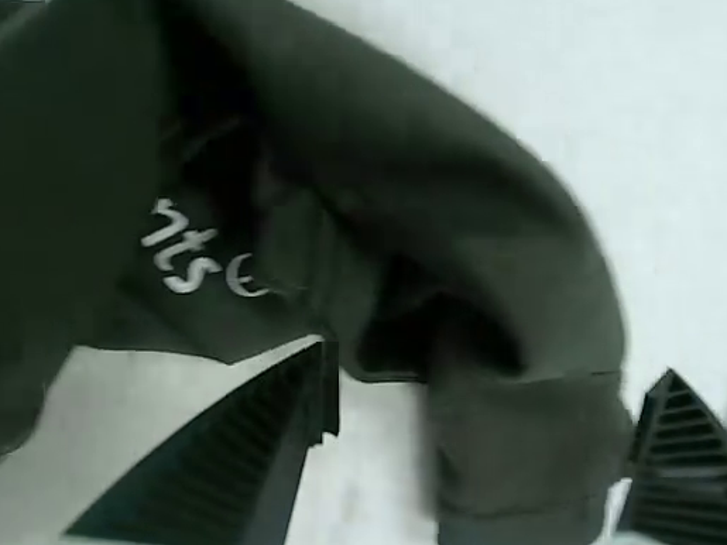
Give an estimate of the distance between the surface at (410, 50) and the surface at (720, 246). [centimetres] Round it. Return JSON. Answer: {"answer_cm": 11}
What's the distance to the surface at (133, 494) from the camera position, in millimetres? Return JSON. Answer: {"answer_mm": 88}
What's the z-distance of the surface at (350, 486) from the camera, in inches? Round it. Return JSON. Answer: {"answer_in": 8}
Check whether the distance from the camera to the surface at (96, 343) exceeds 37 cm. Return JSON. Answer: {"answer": false}
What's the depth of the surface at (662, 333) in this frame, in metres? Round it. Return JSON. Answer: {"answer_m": 0.19}
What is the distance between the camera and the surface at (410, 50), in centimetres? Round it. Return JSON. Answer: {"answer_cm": 18}
